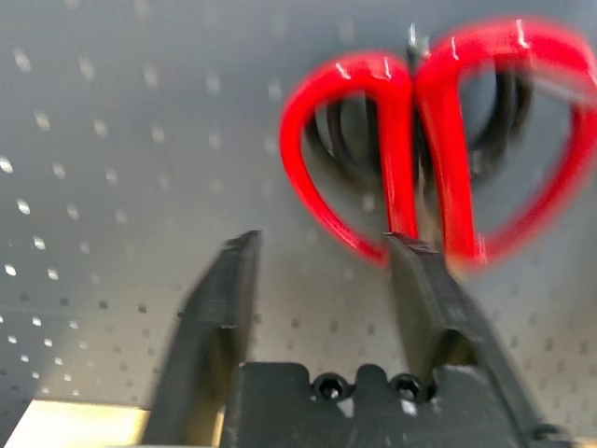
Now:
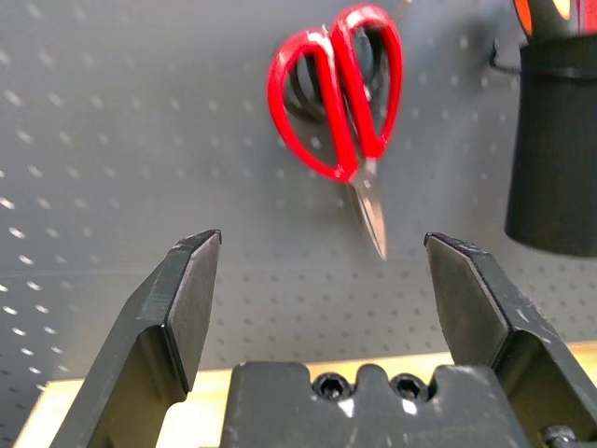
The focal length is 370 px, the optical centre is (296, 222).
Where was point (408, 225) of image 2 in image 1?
hidden
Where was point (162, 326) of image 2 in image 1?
on the gripper
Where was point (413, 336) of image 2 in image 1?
hidden
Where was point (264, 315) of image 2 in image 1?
hidden
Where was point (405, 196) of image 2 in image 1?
[484, 278]
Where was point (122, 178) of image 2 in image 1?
[90, 221]
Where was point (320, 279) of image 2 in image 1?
[347, 351]
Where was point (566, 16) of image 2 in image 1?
out of view
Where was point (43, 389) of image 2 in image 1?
[27, 404]
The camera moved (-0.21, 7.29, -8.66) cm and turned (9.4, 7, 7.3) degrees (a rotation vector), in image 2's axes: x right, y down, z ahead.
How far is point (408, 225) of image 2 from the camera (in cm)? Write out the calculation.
In image 1: hidden, so can't triangulate
Depth ≈ 30.5 cm
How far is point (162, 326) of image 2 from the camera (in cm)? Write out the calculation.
In image 1: it moves with the camera, so can't triangulate
Depth ≈ 7.8 cm
